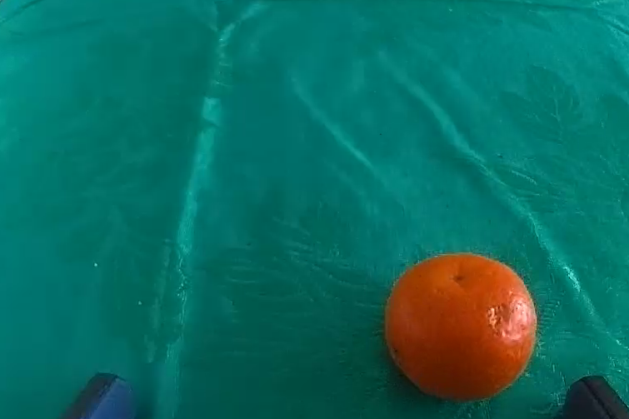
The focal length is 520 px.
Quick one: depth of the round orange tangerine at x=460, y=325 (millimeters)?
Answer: ~96 millimeters
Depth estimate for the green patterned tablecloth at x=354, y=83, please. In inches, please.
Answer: ~7.1 inches
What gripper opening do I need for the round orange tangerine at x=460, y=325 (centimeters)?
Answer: ~3.2 centimeters
